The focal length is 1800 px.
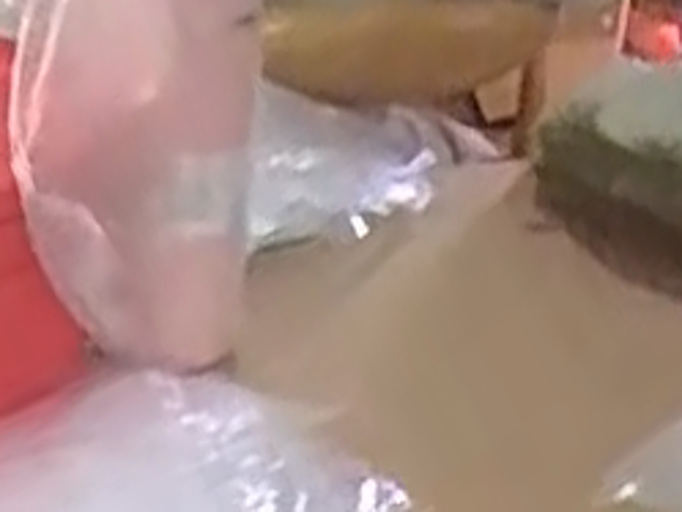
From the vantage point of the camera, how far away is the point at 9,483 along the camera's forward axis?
702 mm

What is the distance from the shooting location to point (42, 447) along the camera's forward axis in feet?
2.374

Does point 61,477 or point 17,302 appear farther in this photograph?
point 17,302

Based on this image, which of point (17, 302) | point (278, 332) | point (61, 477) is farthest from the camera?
point (278, 332)

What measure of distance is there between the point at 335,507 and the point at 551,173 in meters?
0.459

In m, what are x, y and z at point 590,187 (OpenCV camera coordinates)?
(0.170, -0.047, 1.222)

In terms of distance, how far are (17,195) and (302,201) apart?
0.885ft

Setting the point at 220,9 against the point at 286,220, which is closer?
the point at 220,9

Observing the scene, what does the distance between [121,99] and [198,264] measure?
0.307 feet

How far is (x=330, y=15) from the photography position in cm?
126.4

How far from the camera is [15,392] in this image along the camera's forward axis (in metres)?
0.816

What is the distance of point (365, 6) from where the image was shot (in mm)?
1285

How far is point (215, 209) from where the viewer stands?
2.845 feet

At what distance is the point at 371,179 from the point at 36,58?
297mm

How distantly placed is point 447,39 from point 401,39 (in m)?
0.053

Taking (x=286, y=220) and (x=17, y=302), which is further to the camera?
(x=286, y=220)

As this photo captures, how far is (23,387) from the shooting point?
81.8 centimetres

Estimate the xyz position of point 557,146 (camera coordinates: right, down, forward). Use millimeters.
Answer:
(147, -74, 1215)

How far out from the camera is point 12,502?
27.41 inches

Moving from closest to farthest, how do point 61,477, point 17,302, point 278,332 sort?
point 61,477 → point 17,302 → point 278,332

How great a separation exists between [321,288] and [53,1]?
31.7 cm

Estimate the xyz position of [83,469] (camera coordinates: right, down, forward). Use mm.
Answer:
(-102, 85, 716)

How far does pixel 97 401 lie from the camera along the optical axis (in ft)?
2.617
